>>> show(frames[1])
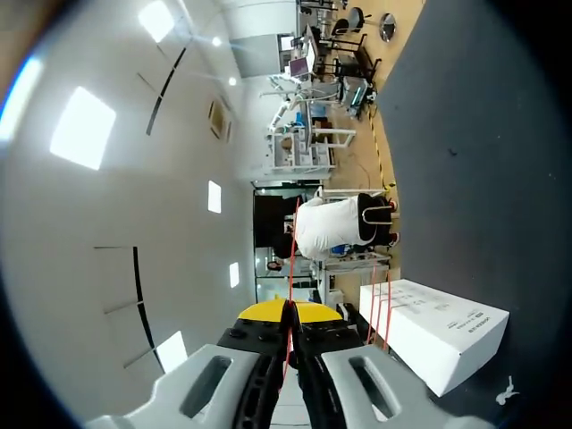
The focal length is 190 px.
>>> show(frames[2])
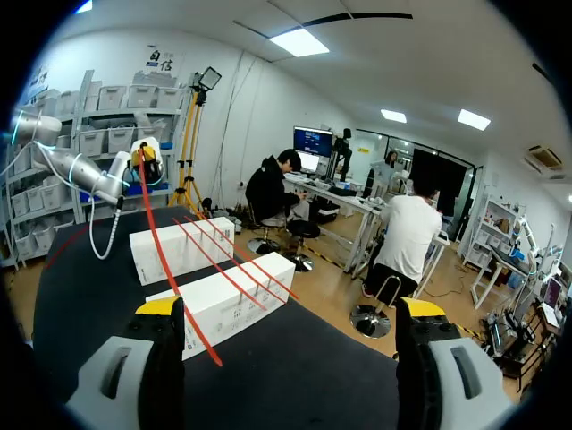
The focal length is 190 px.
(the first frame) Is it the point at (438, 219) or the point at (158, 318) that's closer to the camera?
the point at (438, 219)

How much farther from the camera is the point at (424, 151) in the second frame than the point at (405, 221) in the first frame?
1.11 metres

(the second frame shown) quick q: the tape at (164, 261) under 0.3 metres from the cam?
yes

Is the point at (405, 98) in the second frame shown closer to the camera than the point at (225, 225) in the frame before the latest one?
yes

